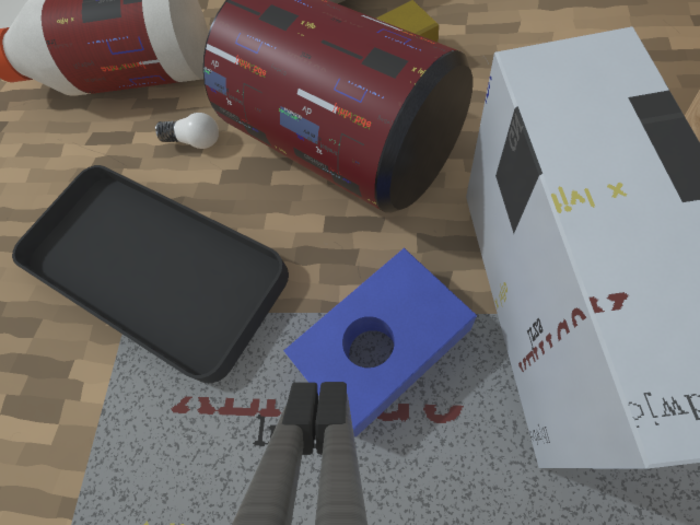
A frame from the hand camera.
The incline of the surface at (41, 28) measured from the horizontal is 32 deg.
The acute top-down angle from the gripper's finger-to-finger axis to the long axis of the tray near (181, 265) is 30 deg.
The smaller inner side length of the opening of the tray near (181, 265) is 6.5 centimeters.
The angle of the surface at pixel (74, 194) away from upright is 1 deg.
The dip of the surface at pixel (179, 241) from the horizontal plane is 0 deg.
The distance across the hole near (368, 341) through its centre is 2.1 centimeters.
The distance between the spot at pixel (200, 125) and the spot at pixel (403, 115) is 13.2 centimeters.
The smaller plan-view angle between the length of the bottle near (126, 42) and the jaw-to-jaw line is 1 deg.
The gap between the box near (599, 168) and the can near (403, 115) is 1.8 centimeters.
